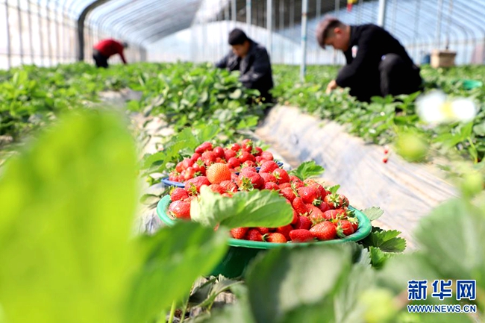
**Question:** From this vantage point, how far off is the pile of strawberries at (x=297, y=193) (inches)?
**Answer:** 49.4 in

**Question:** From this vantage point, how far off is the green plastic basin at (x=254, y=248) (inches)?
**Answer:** 44.8 in

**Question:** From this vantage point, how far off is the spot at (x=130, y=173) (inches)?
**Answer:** 28.7 in

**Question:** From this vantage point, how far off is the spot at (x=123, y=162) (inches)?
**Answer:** 28.7 in

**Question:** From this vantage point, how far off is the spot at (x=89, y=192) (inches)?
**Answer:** 28.6 in

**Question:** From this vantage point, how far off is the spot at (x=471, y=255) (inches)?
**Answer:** 31.2 in

